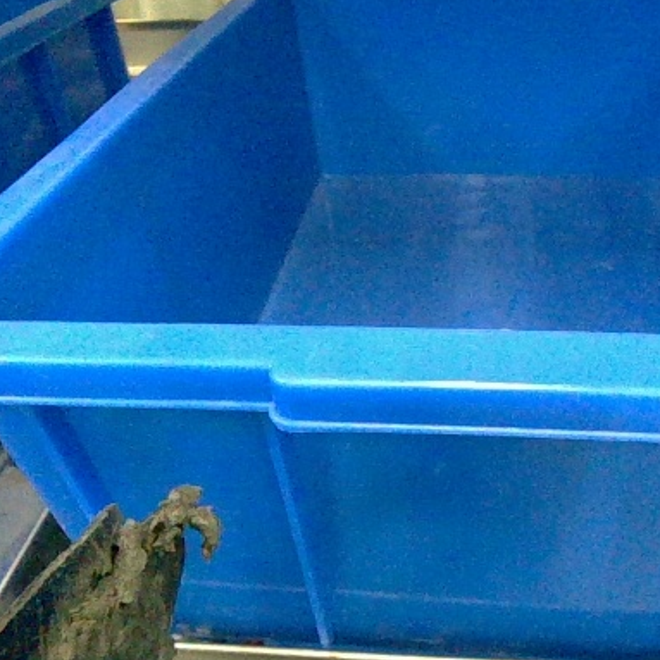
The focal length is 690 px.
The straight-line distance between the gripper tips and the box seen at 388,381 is 0.055 m.
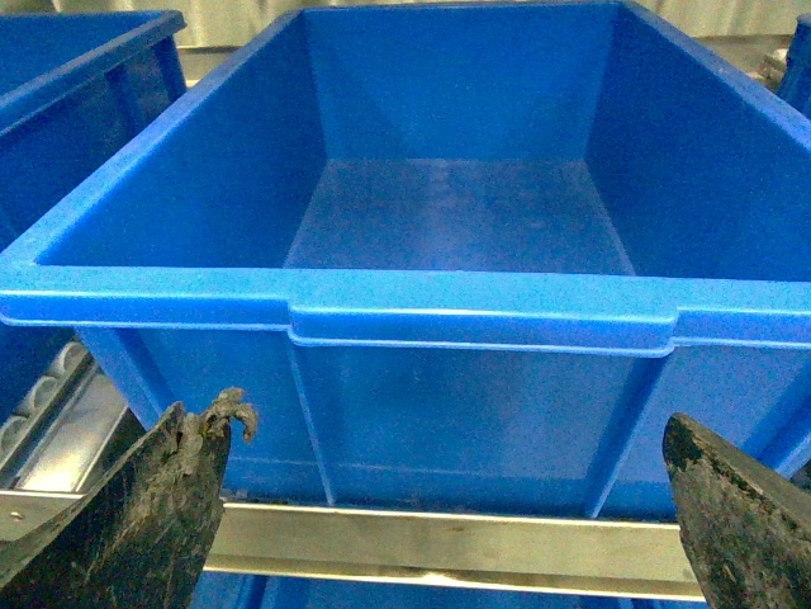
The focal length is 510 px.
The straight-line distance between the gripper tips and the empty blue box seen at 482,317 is 0.055 m.
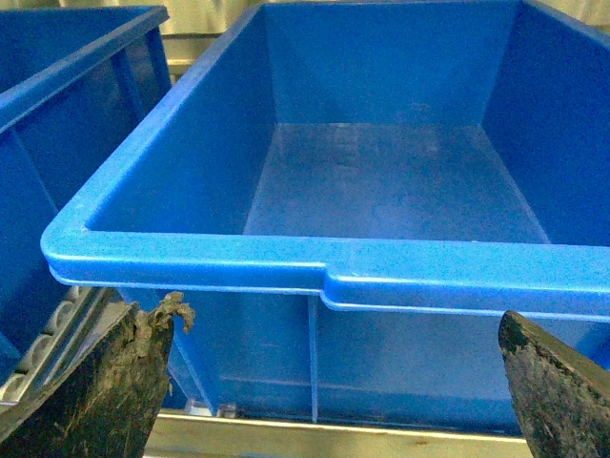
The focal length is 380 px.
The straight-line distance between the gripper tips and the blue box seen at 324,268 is 0.033 m.
